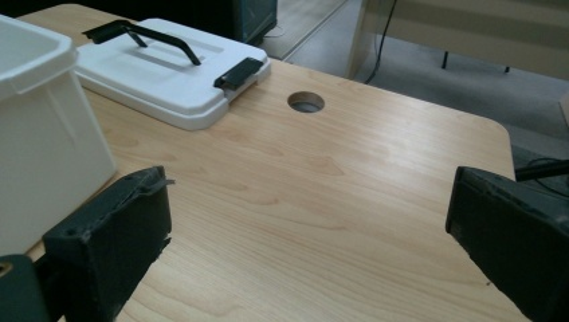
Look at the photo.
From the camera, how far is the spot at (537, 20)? About 104.4 cm.
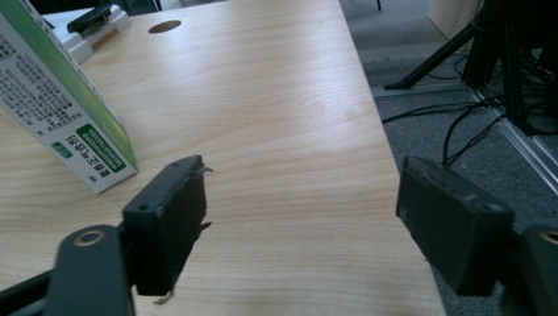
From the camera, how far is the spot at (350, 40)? About 28.6 cm.
